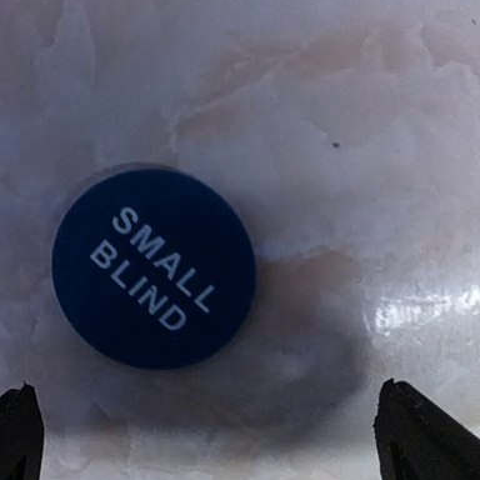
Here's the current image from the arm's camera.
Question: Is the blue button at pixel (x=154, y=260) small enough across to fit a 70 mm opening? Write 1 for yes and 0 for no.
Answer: 1

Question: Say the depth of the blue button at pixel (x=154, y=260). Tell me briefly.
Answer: Approximately 101 mm.

